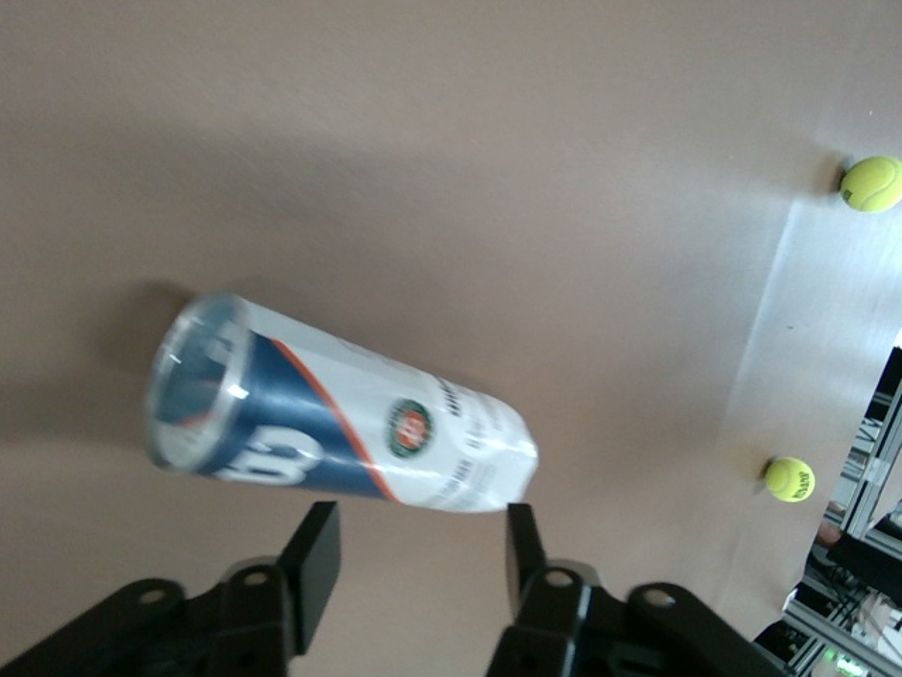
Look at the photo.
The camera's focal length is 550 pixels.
Operator: Should the TCP slide left or right to align with the can?
Robot: left
Operator: What's the approach distance from the fingertips to the can? (in inches) Leave out the unit.
Robot: 2.9
